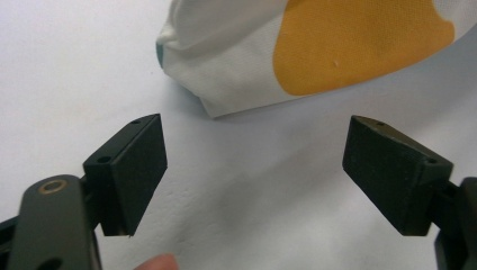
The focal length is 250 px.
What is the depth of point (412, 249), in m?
0.129
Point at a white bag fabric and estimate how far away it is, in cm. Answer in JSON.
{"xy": [255, 53], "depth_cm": 13.1}
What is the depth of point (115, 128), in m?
0.162
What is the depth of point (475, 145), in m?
0.161
